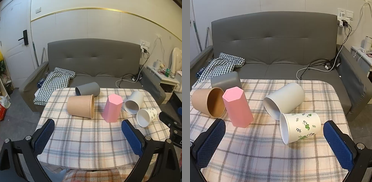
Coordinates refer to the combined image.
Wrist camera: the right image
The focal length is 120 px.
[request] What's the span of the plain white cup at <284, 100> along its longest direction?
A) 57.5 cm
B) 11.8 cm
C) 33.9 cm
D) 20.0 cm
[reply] B
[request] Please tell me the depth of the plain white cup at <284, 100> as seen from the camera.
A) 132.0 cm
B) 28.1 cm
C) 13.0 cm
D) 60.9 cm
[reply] B
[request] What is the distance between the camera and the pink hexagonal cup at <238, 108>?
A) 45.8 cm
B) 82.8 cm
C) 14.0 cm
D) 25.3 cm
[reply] D
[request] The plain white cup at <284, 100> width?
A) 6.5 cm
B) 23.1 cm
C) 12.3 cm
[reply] A
